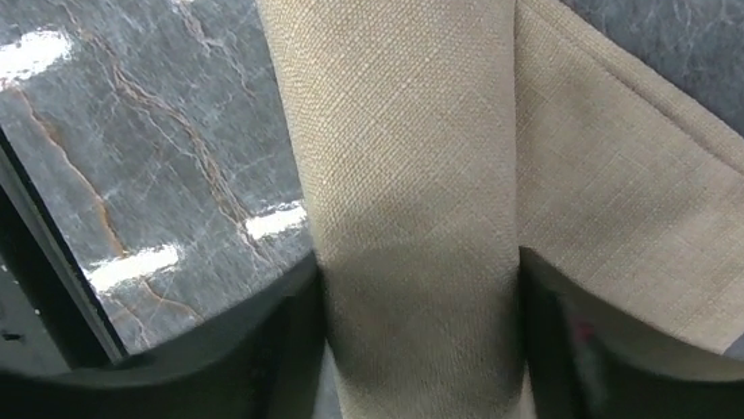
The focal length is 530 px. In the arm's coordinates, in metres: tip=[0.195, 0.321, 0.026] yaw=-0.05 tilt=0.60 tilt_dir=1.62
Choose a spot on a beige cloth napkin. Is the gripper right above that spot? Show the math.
Beige cloth napkin: at (446, 91)
Where the gripper would land: (422, 260)
Offset right in the image ≈ 0.008 m
Offset up in the image ≈ 0.048 m
Image right, in the arm's axes = (cos(yaw), sin(yaw)) = (cos(-0.05), sin(-0.05)) = (0.999, -0.050)
Image up, in the arm's axes = (-sin(yaw), cos(yaw)) = (0.050, 0.999)
Move = offset right * image right + offset up * image up = 0.008 * (0.999, -0.050) + 0.048 * (0.050, 0.999) = (0.010, 0.048) m
Goal = tip + move = (0.195, 0.321) + (0.010, 0.048) = (0.205, 0.369) m
Length of the move = sqrt(0.010^2 + 0.048^2) = 0.049 m
Lined up (within 0.02 m)? 0.049 >= 0.02, so no
